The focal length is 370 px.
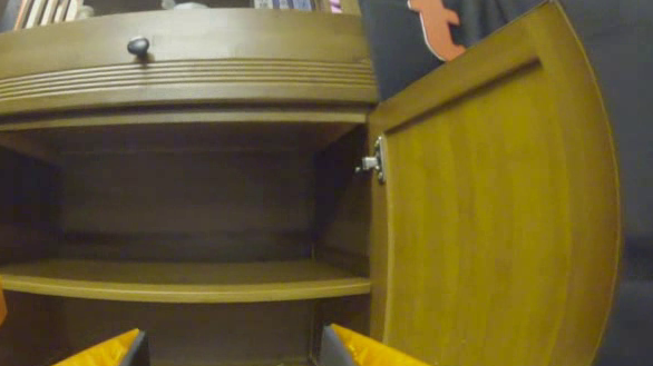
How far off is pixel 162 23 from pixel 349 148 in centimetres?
33.4

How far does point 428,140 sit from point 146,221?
1.916 ft

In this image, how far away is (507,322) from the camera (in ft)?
0.729

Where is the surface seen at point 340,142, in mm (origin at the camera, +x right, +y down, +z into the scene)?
(24, -74, 587)

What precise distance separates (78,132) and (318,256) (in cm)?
52.0

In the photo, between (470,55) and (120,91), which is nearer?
(470,55)

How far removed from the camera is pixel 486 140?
259mm

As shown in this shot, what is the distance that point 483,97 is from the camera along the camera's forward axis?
25.7cm

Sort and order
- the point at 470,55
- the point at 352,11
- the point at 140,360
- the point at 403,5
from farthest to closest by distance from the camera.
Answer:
the point at 403,5, the point at 352,11, the point at 470,55, the point at 140,360

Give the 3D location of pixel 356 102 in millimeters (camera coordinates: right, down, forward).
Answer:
(40, -111, 433)

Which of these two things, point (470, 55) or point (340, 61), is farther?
point (340, 61)

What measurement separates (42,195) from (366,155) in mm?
601

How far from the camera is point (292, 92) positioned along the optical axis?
40.5cm

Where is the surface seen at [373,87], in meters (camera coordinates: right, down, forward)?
(0.065, -0.137, 0.443)

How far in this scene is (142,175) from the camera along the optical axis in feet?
2.194

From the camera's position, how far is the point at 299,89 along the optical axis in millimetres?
409

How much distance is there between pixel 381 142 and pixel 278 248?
419 millimetres

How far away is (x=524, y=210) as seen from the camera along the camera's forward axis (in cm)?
22.3

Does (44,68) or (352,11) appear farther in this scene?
(352,11)

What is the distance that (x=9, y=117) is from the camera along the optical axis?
0.998 feet

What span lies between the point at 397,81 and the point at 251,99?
680mm

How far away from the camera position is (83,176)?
0.626 m

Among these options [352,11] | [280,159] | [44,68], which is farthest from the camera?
[280,159]
